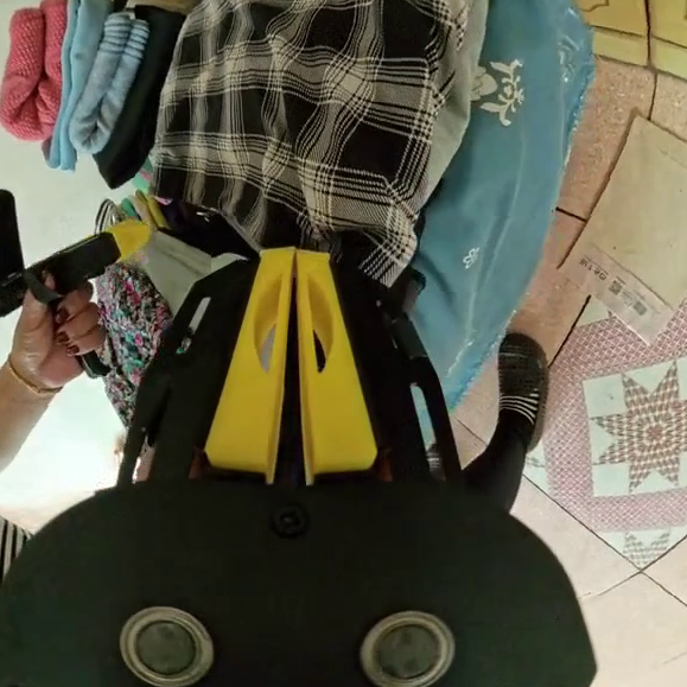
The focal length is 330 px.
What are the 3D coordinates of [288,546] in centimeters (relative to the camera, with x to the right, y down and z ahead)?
(-0.7, 3.3, 4.9)

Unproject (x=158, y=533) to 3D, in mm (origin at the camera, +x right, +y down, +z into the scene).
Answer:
(-28, 33, 46)

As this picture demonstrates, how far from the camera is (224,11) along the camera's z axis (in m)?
0.210

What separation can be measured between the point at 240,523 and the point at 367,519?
0.021 m

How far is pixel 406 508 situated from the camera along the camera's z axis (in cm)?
5.7

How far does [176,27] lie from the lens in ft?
0.911

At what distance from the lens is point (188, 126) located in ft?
0.963

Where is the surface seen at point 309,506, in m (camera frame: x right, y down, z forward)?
(-0.005, 0.028, 0.055)

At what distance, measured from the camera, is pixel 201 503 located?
51mm

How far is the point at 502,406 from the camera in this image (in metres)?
0.717

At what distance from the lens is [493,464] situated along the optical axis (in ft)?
1.914

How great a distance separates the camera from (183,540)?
1.82 inches

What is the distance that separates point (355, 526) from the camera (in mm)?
53
